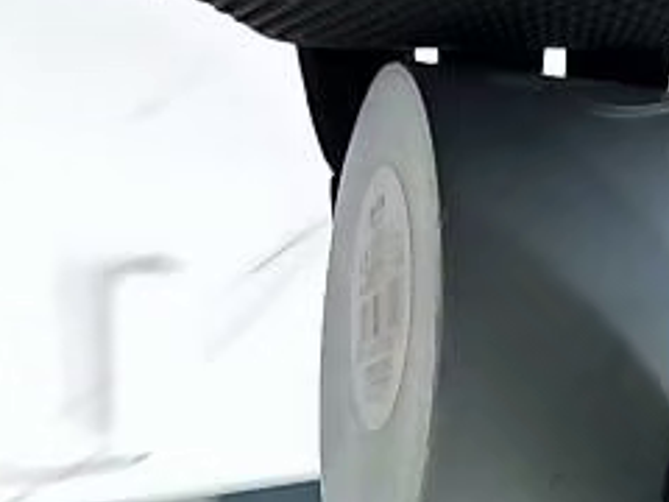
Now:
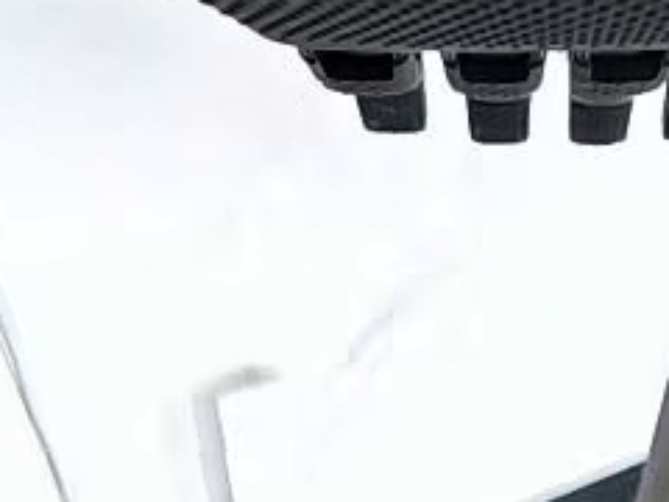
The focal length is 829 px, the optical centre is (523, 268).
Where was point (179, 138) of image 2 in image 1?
[126, 9]
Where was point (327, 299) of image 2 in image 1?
[243, 202]
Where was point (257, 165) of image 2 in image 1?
[196, 54]
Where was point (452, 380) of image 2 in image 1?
hidden
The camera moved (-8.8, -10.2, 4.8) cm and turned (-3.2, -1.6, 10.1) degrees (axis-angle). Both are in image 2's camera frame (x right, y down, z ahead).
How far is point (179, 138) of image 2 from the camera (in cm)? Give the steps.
Same point in image 1: (126, 9)
Lens distortion: small
Corrected for the turn = (126, 9) rotated by (3.2, 1.6, -10.1) degrees = (104, 34)
Disparity in y = 34 − 138 = -104 px
Pixels from centre = 34 − 268 = -234 px
Depth = (focal length × move down − pixels from centre × move ahead) / disparity = (829 × (-10.2) − (-234) × 4.8) / (-104) = (-8455.8 − (-1123.2)) / (-104) = -7332.6 / (-104) = 70.5 cm
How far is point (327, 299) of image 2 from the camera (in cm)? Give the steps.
Same point in image 1: (243, 202)
Lens distortion: small
Corrected for the turn = (243, 202) rotated by (3.2, 1.6, -10.1) degrees = (256, 204)
Disparity in y = 204 − 299 = -95 px
Pixels from centre = 204 − 268 = -64 px
Depth = (focal length × move down − pixels from centre × move ahead) / disparity = (829 × (-10.2) − (-64) × 4.8) / (-95) = (-8455.8 − (-307.2)) / (-95) = -8148.6 / (-95) = 85.8 cm
